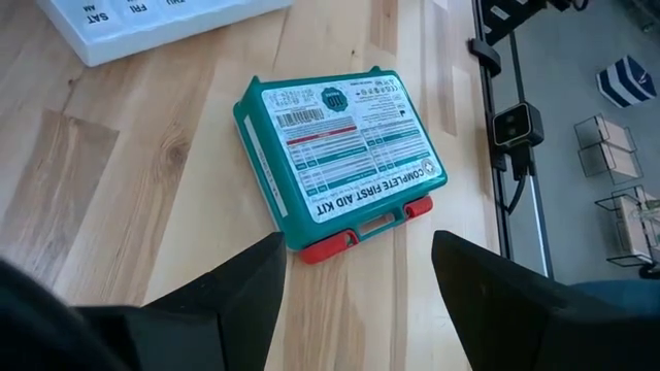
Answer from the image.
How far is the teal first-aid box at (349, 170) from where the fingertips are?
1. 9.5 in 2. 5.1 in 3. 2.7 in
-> 2
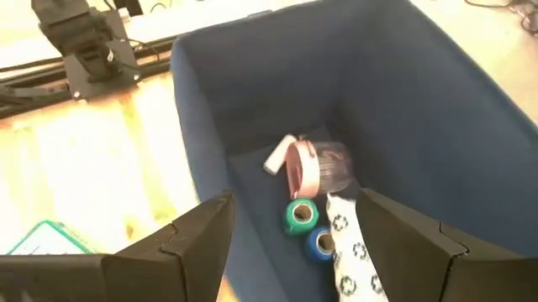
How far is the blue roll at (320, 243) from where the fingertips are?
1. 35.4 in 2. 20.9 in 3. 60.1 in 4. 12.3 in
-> 4
